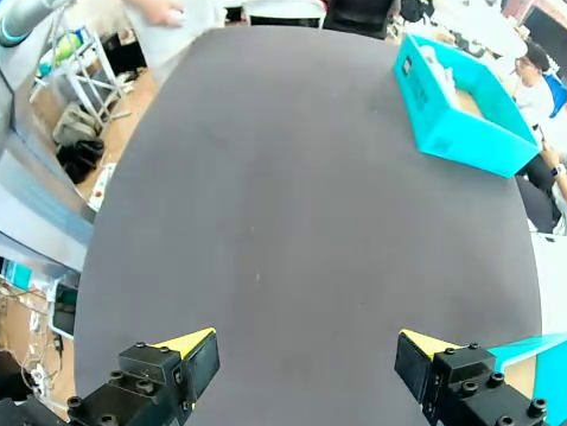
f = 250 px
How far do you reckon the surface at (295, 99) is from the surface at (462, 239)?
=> 17.9 inches.
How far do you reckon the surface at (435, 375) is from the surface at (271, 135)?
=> 18.4 inches.
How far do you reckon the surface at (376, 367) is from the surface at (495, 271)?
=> 12.3 inches.
